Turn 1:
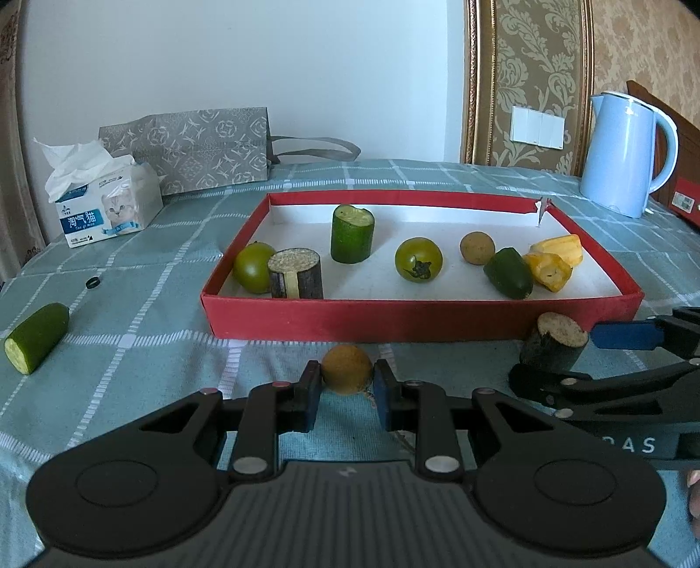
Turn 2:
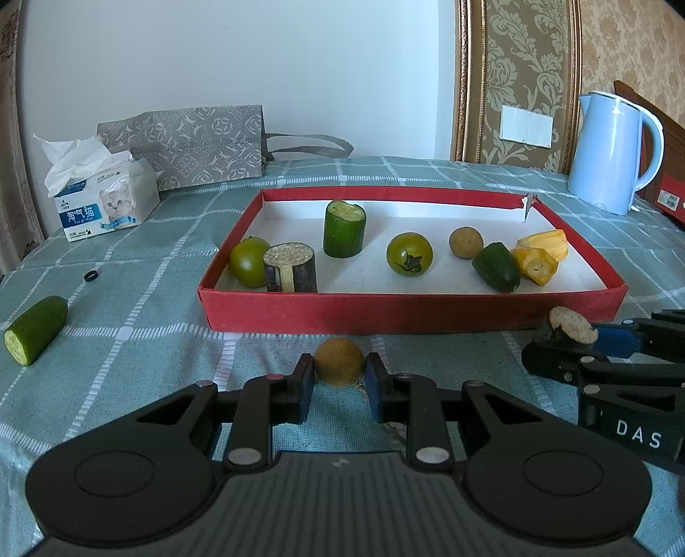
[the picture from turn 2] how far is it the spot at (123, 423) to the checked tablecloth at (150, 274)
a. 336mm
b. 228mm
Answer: b
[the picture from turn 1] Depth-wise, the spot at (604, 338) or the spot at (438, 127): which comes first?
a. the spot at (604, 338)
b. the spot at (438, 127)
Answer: a
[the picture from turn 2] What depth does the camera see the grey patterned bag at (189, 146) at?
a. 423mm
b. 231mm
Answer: a
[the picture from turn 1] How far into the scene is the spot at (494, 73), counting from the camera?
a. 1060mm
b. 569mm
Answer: b
